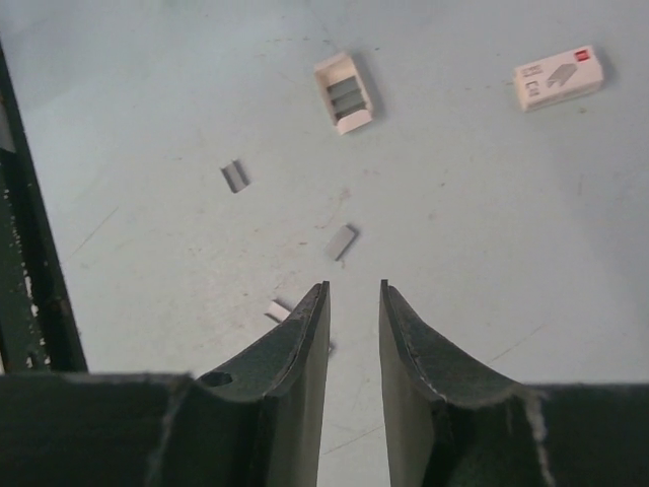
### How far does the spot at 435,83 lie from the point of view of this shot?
Around 343 mm.

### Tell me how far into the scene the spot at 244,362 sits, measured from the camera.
Around 84 mm.

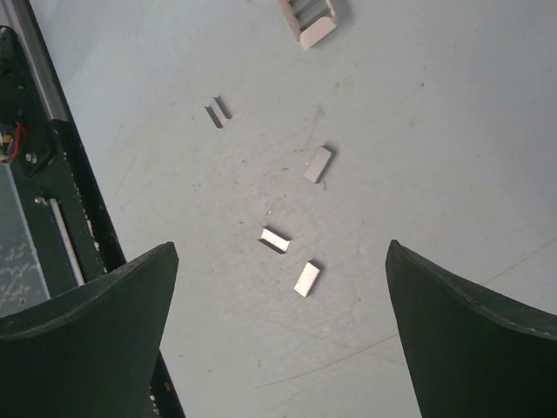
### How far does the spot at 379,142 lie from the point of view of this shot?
Around 265 mm.

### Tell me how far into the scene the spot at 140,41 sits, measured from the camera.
Around 387 mm.

